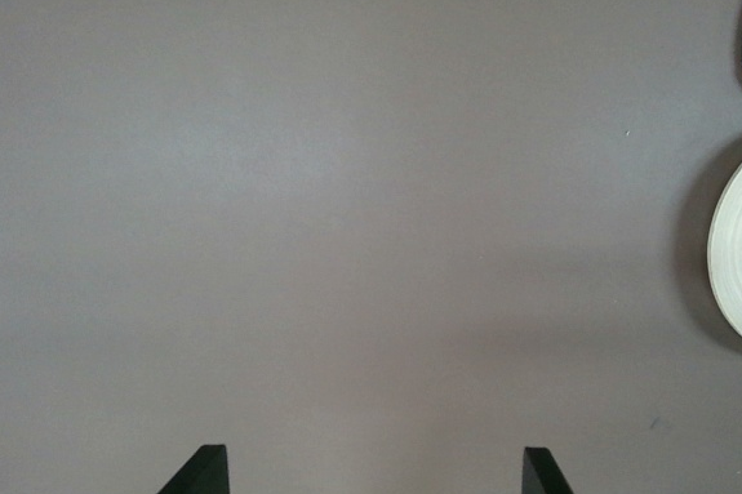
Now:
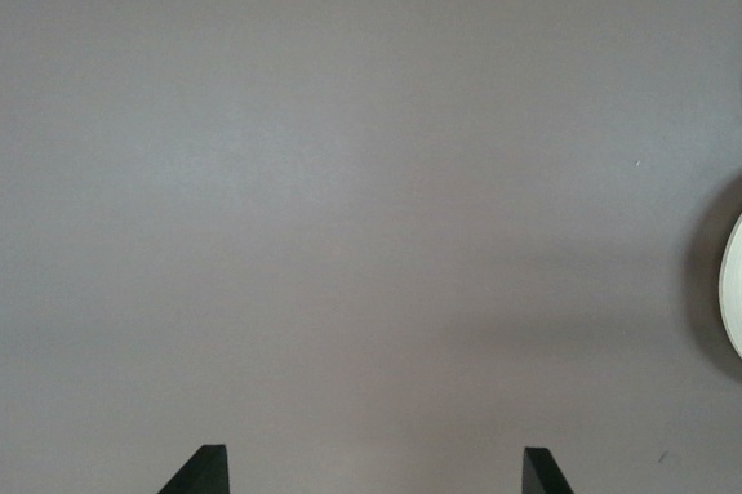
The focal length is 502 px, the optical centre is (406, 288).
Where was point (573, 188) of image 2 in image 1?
[564, 159]
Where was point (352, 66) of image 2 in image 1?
[348, 41]
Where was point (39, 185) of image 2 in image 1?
[49, 160]
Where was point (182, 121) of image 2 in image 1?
[185, 97]
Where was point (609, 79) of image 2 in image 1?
[599, 50]
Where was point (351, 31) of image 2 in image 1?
[347, 7]
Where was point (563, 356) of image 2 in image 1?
[556, 324]
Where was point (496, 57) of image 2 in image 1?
[487, 30]
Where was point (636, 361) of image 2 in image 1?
[628, 329]
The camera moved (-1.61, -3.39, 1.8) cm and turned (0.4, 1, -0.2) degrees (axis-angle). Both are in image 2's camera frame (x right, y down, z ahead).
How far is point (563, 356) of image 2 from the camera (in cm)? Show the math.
Same point in image 1: (556, 324)
Lens distortion: small
Corrected for the turn = (556, 324) rotated by (-0.4, -1, 0.2) degrees = (546, 328)
Shift in y = 328 - 356 = -28 px
Pixels from centre = 328 - 288 = 40 px
Depth = (focal length * move down - pixels from centre * move ahead) / shift = (502 * (-3.39) - 40 * 1.8) / (-28) = (-1701.78 - 72) / (-28) = -1773.78 / (-28) = 63.3 cm
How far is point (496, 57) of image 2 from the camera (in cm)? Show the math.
Same point in image 1: (487, 30)
Lens distortion: small
Corrected for the turn = (487, 30) rotated by (-0.4, -1, 0.2) degrees = (479, 35)
Shift in y = 35 - 57 = -22 px
Pixels from centre = 35 - 288 = -253 px
Depth = (focal length * move down - pixels from centre * move ahead) / shift = (502 * (-3.39) - (-253) * 1.8) / (-22) = (-1701.78 - (-455.4)) / (-22) = -1246.38 / (-22) = 56.7 cm
